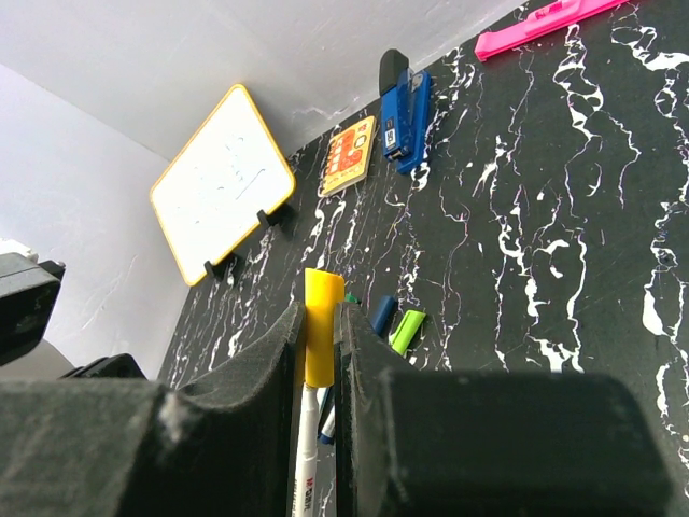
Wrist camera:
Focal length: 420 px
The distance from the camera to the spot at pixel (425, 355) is 33.8 centimeters.
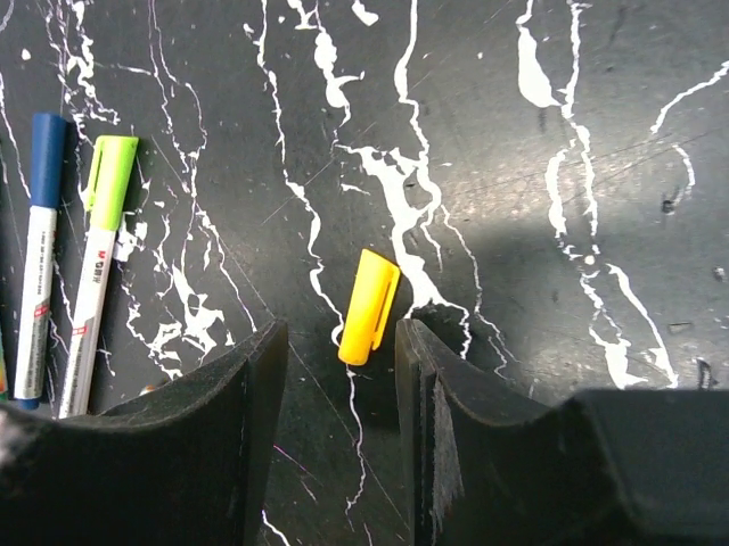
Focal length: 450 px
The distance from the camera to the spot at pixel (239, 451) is 9.1 centimeters.
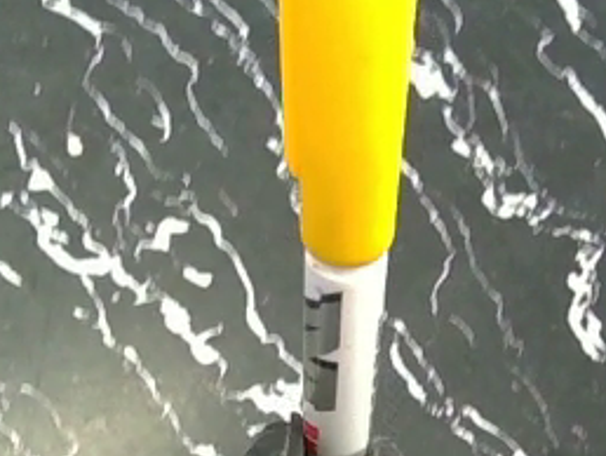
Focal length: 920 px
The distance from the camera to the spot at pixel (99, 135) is 36.6 centimeters.
